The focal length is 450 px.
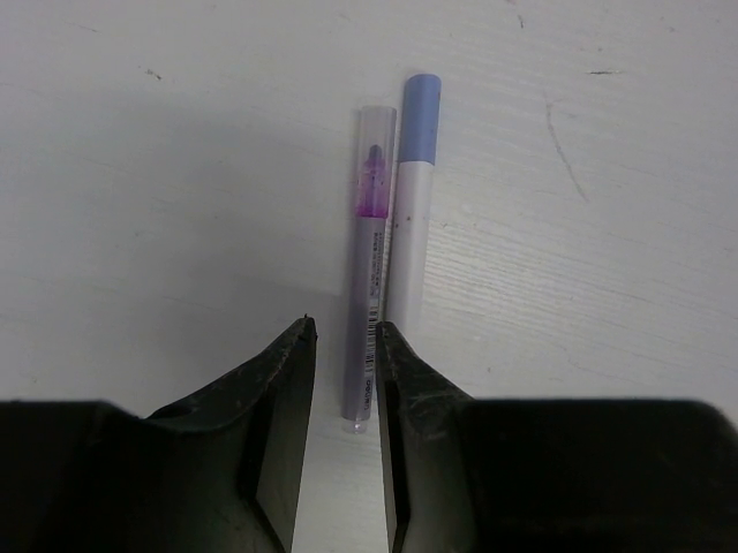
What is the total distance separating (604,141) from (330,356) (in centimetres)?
13.3

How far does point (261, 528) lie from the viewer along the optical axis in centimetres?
7.7

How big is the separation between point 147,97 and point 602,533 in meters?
0.183

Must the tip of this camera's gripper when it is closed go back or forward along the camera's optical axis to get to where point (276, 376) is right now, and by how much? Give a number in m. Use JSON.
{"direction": "back", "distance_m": 0.053}

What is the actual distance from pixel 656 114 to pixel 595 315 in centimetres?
8.0

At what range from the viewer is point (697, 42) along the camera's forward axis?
0.169 m

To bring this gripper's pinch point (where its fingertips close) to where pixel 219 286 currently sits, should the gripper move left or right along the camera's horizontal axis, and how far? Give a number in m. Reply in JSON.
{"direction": "left", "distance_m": 0.047}

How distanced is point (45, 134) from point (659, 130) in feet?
0.749

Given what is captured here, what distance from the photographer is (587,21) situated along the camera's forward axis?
0.546ft

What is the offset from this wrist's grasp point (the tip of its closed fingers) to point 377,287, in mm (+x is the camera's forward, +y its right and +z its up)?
(19, 12, 14)

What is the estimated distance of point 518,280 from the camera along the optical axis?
0.572 feet

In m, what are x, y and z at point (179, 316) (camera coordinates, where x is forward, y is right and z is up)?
(0.170, -0.068, -0.013)

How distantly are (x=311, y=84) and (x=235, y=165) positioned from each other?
0.040 meters

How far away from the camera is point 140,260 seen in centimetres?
16.8

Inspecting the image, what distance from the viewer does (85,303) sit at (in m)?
0.168

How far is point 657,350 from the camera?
0.588ft

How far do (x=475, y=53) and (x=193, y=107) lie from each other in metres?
0.105

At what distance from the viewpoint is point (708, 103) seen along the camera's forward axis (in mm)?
171

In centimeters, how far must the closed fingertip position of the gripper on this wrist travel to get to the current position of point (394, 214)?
4.9

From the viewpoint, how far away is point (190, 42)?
6.35 inches

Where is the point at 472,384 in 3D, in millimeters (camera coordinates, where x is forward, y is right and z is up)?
(177, 44, -41)

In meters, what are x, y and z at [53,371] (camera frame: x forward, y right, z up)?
(0.170, -0.116, -0.034)
